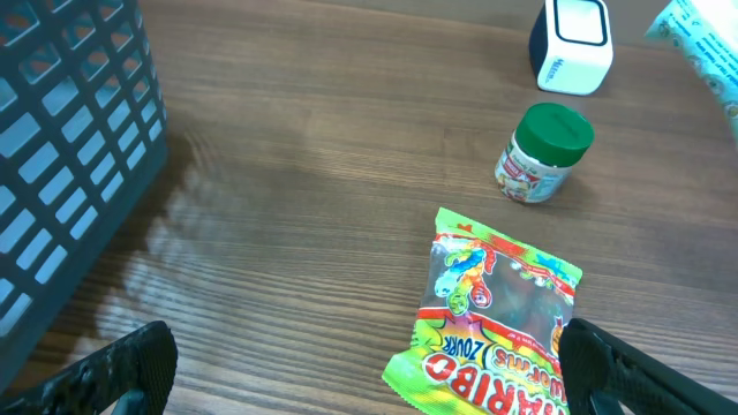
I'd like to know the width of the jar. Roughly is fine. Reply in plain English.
The jar: about 6 cm.
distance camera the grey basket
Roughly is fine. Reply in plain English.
About 25 cm.
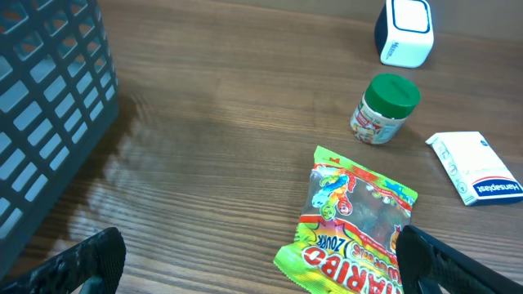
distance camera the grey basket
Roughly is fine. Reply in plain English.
About 25 cm.
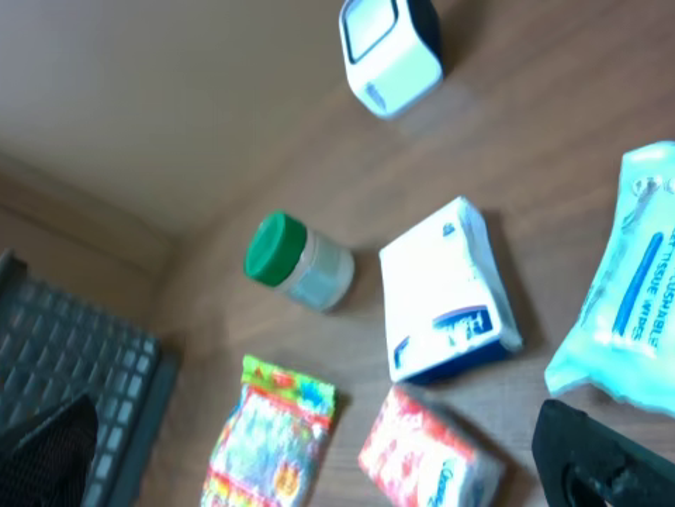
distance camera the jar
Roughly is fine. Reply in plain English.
About 38 cm.
